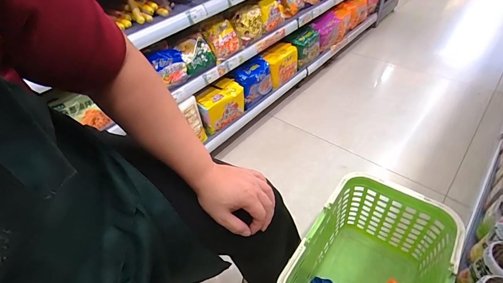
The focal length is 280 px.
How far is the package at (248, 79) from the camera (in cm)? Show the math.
Edges: (258, 55), (246, 110)
Actual size ~ 24.6 cm
Size in the image = sqrt((258 - 246)**2 + (110 - 55)**2) = 56 px
Distance = focal length * actual size / size in the image = 280 * 24.6 / 56 = 123.0 cm
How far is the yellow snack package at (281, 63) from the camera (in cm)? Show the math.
Edges: (275, 44), (288, 80)
Actual size ~ 18.1 cm
Size in the image = sqrt((288 - 275)**2 + (80 - 44)**2) = 38 px
Distance = focal length * actual size / size in the image = 280 * 18.1 / 38 = 133.4 cm
